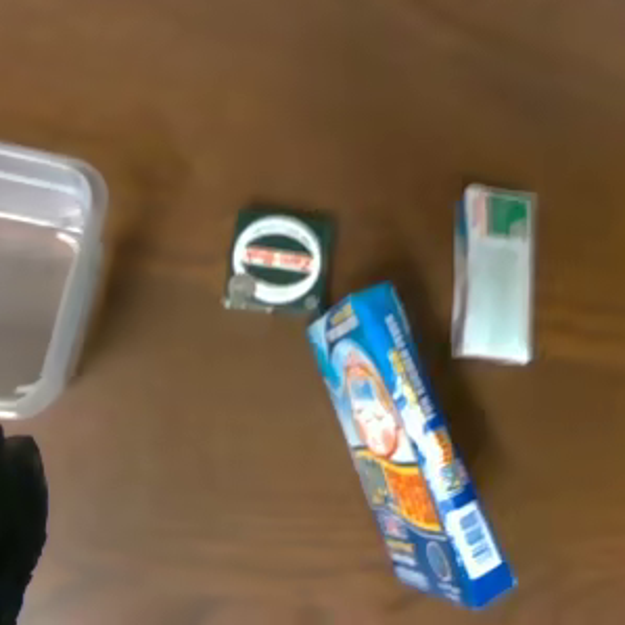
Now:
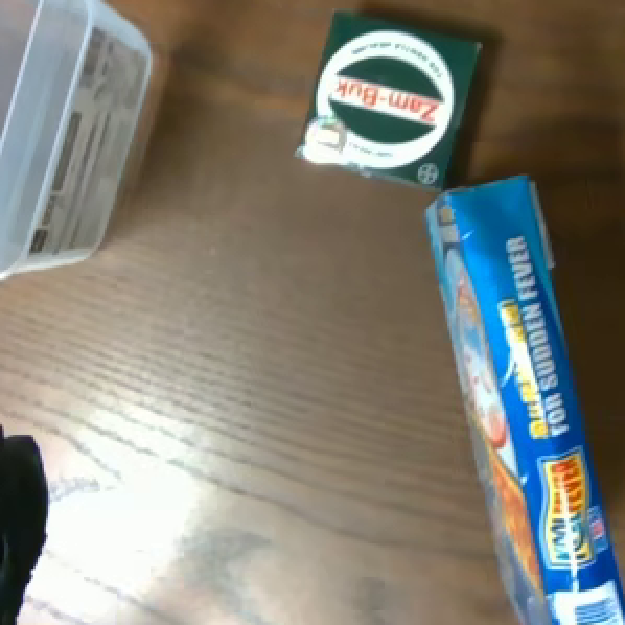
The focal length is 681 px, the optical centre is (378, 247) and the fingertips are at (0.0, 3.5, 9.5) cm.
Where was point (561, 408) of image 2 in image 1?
[430, 403]
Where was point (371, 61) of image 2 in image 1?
[264, 237]
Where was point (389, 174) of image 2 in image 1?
[285, 306]
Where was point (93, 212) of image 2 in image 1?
[72, 358]
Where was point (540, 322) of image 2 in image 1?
[409, 358]
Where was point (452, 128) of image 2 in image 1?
[322, 273]
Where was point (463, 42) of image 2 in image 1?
[319, 221]
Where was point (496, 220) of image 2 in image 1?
[377, 306]
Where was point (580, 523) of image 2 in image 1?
[452, 468]
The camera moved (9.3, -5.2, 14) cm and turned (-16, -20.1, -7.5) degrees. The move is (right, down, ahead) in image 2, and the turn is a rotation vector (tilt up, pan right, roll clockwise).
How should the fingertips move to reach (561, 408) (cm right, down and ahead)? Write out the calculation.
In image 1: (430, 403)
Lens distortion: small
Without the rotation = (430, 403) rotated by (16, 20.1, 7.5) degrees = (673, 236)
Parallax in y = 236 - 408 = -172 px
Pixels from centre = 236 - 247 = -11 px
Depth = (focal length * move down - pixels from centre * move ahead) / parallax = (681 * (-5.2) - (-11) * 14) / (-172) = (-3541.2 - (-154)) / (-172) = -3387.2 / (-172) = 19.7 cm
Right of the camera = (x - centre x) * depth / focal length = (561 - 378) * 19.7 / 681 = 5.3 cm
Down from the camera = (y - centre y) * depth / focal length = (408 - 247) * 19.7 / 681 = 4.7 cm
From the fingertips = (right, down, depth) - fingertips = (5.3, 4.7, 19.7) - (0.0, 3.5, 9.5) = (5.3, 1.2, 10.2) cm
If I closed now, would that point be between the fingertips? no
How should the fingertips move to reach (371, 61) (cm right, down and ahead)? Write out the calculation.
In image 1: (264, 237)
Lens distortion: small
Without the rotation = (264, 237) rotated by (16, 20.1, 7.5) degrees = (522, 39)
Parallax in x = 522 - 371 = 151 px
Pixels from centre = 522 - 378 = 144 px
Depth = (focal length * move right - pixels from centre * move ahead) / parallax = (681 * 9.3 - 144 * 14) / 151 = (6333.3 - 2016) / 151 = 4317.3 / 151 = 28.6 cm
Right of the camera = (x - centre x) * depth / focal length = (371 - 378) * 28.6 / 681 = -0.3 cm
Down from the camera = (y - centre y) * depth / focal length = (61 - 247) * 28.6 / 681 = -7.8 cm
From the fingertips = (right, down, depth) - fingertips = (-0.3, -7.8, 28.6) - (0.0, 3.5, 9.5) = (-0.3, -11.3, 19.1) cm
If I closed now, would that point be between the fingertips? no
